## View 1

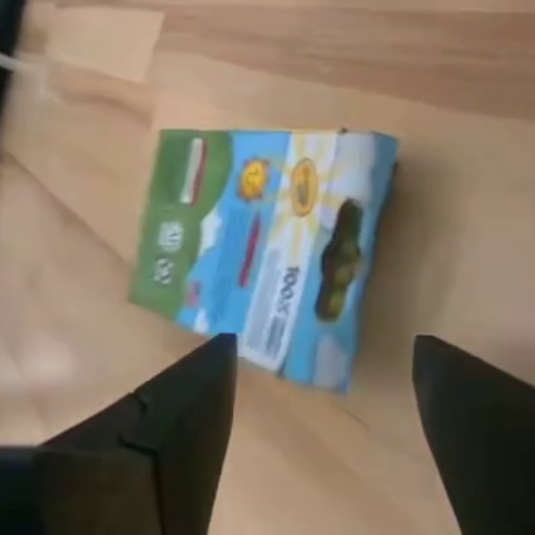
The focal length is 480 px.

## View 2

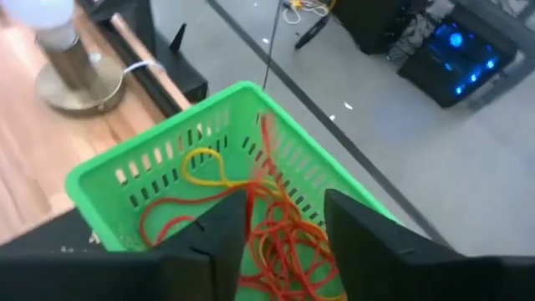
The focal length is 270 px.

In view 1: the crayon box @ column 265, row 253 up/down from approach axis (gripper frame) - 0.01 meters up
